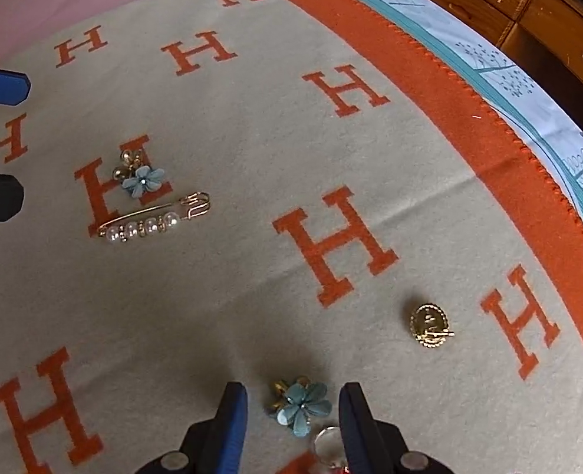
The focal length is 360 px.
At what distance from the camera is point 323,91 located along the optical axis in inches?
8.47

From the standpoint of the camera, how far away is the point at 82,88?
0.201 metres

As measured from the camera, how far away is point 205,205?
0.157 m

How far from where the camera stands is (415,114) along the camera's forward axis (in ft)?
0.713

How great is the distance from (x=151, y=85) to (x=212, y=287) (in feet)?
0.477

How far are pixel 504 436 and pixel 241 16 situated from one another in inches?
13.23

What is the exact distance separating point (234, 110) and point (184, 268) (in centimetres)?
10.0

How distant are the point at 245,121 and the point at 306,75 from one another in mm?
63

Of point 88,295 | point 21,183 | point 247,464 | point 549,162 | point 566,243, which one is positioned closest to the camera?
point 247,464

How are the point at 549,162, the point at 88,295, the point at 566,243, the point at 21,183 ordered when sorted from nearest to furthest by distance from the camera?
the point at 88,295 → the point at 21,183 → the point at 566,243 → the point at 549,162

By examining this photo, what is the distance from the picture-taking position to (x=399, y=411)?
0.415 feet

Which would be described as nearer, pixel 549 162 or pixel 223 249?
pixel 223 249

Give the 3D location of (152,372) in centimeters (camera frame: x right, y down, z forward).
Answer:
(-5.3, 5.0, 12.3)

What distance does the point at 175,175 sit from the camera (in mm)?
169

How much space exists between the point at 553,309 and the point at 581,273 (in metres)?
0.048

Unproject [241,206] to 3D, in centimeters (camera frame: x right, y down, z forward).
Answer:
(-2.2, -1.4, 16.4)

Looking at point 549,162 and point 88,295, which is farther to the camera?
point 549,162

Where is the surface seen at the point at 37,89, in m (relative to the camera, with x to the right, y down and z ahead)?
(-0.183, -0.118, 0.201)

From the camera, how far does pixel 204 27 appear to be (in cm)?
24.6

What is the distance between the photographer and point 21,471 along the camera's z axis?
0.092 m

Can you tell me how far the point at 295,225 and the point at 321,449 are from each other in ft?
0.313

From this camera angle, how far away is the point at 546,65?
31.05 inches

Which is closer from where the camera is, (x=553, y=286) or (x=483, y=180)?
(x=553, y=286)
